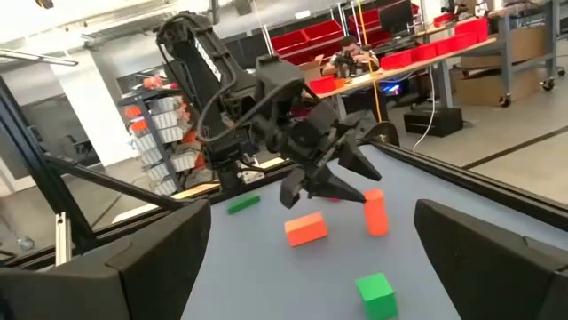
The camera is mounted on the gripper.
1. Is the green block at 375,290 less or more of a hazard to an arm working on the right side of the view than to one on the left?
more
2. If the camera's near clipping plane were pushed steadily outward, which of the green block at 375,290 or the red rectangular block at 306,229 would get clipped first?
the green block
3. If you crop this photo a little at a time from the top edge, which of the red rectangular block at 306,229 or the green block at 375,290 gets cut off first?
the red rectangular block
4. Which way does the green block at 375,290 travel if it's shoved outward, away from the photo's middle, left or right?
right
